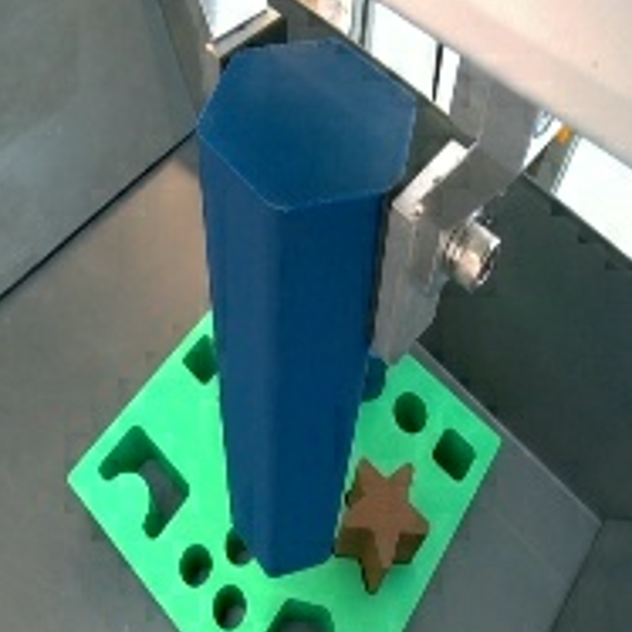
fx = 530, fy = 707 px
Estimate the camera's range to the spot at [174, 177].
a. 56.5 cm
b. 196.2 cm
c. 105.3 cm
a. 56.5 cm
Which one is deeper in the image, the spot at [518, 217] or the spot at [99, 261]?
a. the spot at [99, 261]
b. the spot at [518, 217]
a. the spot at [99, 261]
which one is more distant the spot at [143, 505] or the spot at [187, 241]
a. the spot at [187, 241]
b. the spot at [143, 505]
a. the spot at [187, 241]
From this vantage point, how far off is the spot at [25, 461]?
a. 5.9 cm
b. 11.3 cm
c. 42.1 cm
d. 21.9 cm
c. 42.1 cm
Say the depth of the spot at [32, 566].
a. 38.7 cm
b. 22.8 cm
a. 38.7 cm
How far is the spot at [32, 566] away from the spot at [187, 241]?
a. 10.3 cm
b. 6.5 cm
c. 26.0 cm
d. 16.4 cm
c. 26.0 cm
